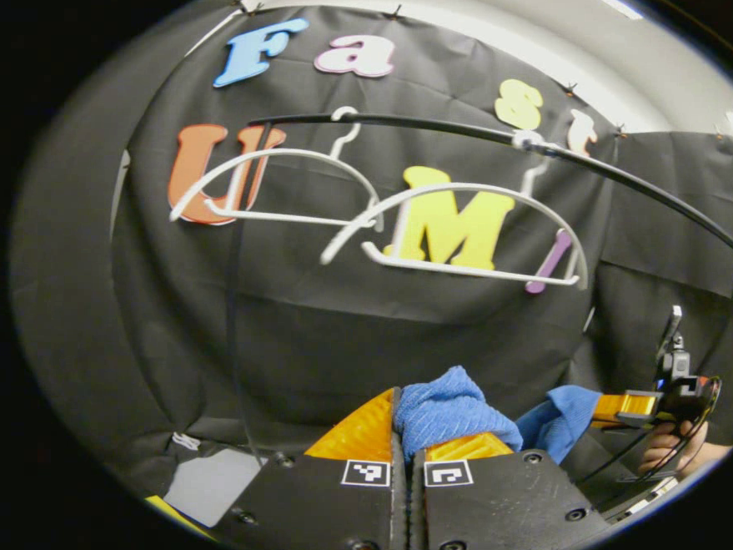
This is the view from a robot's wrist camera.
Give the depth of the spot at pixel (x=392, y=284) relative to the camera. Roughly 0.700 m from the viewpoint.
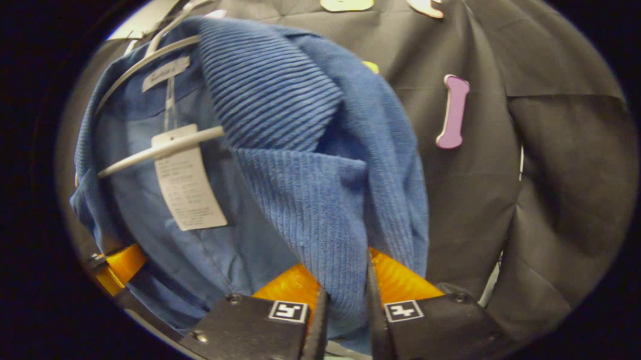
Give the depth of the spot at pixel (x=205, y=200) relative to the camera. Roughly 0.132 m from the viewpoint.
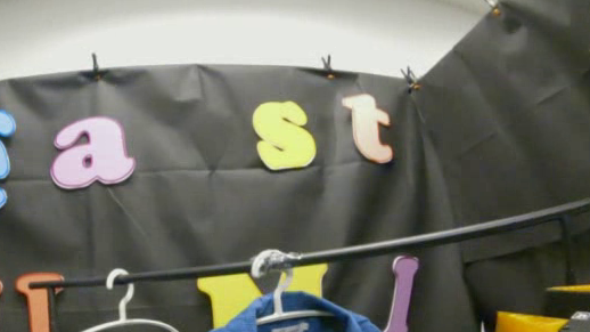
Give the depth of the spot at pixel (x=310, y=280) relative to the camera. Roughly 0.897 m from the viewpoint.
